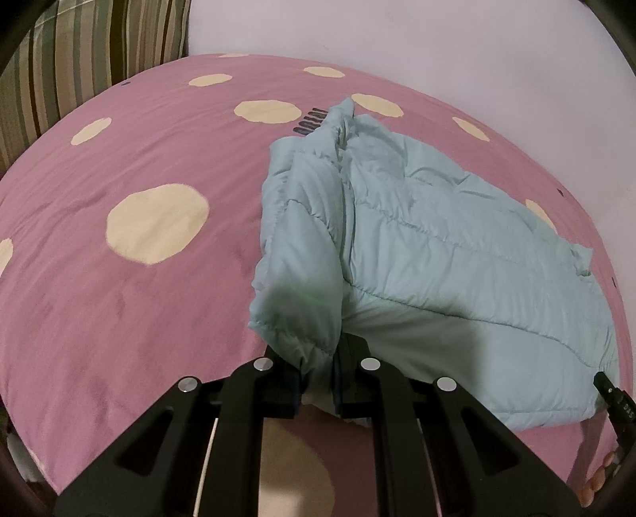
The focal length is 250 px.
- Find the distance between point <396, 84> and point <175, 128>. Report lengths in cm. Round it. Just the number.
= 60
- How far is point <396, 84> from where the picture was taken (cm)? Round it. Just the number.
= 55
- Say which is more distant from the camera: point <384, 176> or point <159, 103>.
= point <159, 103>
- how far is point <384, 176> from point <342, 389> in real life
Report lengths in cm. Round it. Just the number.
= 19
